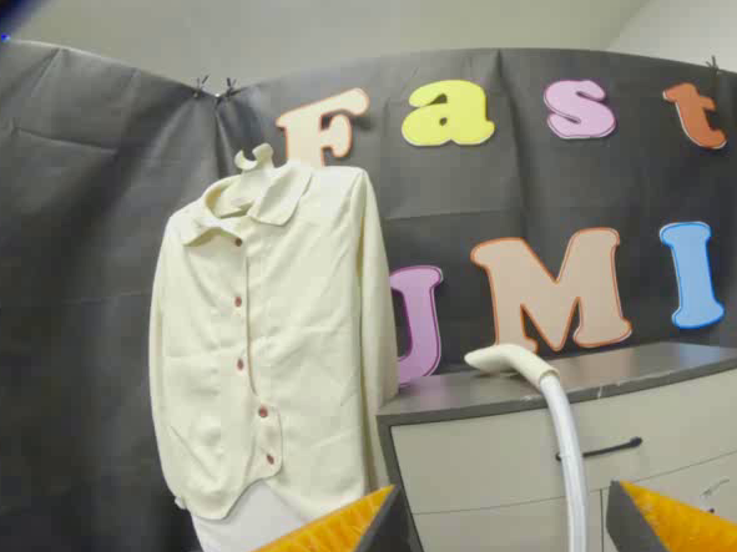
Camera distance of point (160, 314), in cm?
About 65.3 cm from the camera.
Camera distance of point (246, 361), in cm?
About 56.6 cm from the camera.
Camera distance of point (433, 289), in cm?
About 91.1 cm from the camera.
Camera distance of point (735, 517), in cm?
About 31.8 cm from the camera.
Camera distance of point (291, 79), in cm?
About 113.0 cm from the camera.
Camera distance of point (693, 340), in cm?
About 74.8 cm from the camera.
